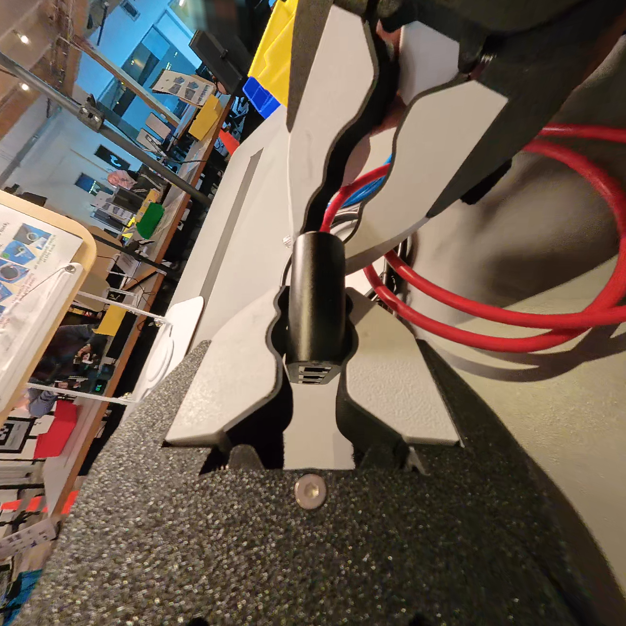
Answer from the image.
The grey table located at (x=542, y=423) lies at roughly 111 mm from the camera.
The distance between the camera and pixel (x=416, y=89) comes out to 110 mm.
The depth gap between pixel (x=475, y=125) and the farther pixel (x=249, y=287) is 250 mm.
